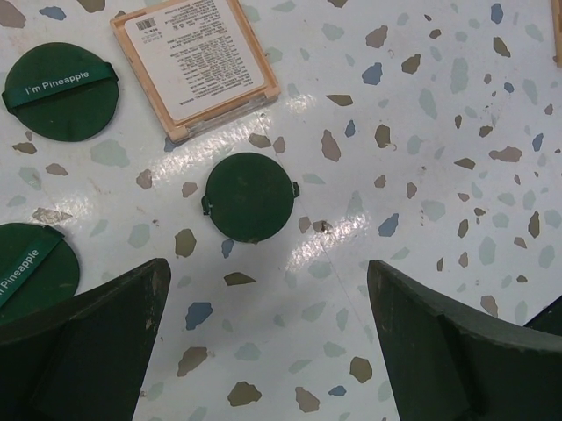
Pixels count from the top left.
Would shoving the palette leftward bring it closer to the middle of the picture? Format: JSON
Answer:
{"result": "no"}
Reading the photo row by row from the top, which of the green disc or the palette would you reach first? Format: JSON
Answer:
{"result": "the palette"}
